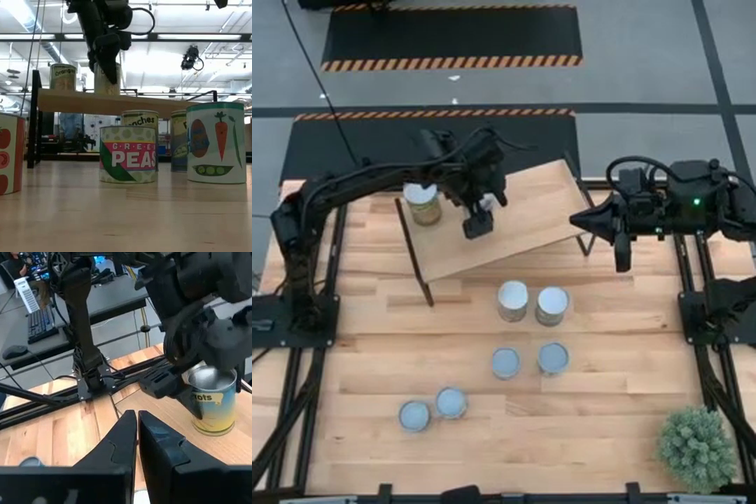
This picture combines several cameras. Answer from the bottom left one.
What lateral offset separates the can at (x=214, y=403) from the gripper's fingertips, in millimetres? right 127
Along the viewing direction, how far away is the can at (x=214, y=403), in millimetres? Just the number. 320
